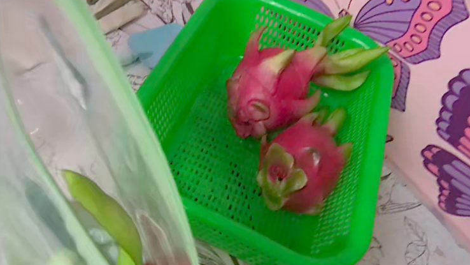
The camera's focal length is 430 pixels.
1. What's nearer the camera in this picture, the pink dragon fruit at (304,160) or the green basket at (214,160)? Tell me briefly.
the pink dragon fruit
2. Give your best guess for how wide the pink dragon fruit at (304,160) is. Answer in a sentence.
That'd be about 9.0 centimeters.
